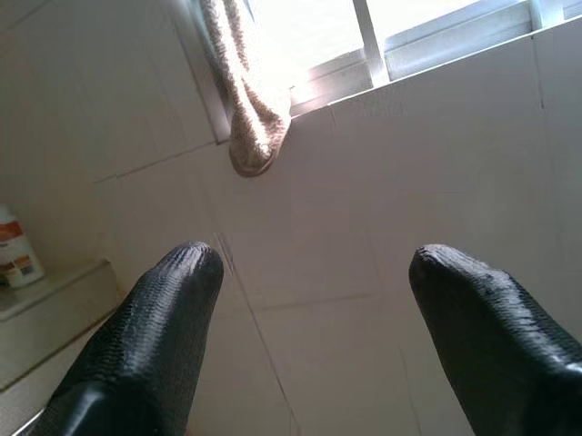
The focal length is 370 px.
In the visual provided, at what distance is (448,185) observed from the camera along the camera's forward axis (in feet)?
1.276

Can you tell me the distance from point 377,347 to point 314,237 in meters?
0.173

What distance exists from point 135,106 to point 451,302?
0.491 m

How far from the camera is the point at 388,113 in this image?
1.255 ft

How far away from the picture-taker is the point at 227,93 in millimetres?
392

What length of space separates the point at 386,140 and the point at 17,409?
0.526 meters

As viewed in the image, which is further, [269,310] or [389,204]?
[269,310]

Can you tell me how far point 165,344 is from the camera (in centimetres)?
6.3

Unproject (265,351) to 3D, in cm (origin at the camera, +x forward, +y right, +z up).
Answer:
(56.2, -4.4, -20.3)

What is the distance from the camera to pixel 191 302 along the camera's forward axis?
77 mm

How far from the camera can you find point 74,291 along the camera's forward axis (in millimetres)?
531

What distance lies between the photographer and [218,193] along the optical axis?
0.482 metres

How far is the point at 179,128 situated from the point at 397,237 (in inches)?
11.75

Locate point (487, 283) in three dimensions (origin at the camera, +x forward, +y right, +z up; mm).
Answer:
(72, 38, -13)

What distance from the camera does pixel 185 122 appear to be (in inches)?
18.09

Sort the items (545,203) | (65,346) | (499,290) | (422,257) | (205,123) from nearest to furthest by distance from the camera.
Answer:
1. (499,290)
2. (422,257)
3. (545,203)
4. (205,123)
5. (65,346)

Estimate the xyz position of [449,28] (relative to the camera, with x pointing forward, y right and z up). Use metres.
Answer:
(0.412, 0.173, 0.212)

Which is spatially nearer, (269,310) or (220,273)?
(220,273)

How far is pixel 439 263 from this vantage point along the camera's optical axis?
87mm

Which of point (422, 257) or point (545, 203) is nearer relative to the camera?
point (422, 257)

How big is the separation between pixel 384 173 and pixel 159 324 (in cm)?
36.9

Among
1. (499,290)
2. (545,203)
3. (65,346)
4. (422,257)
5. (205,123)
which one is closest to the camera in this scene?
(499,290)

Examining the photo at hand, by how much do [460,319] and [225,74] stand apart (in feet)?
1.214
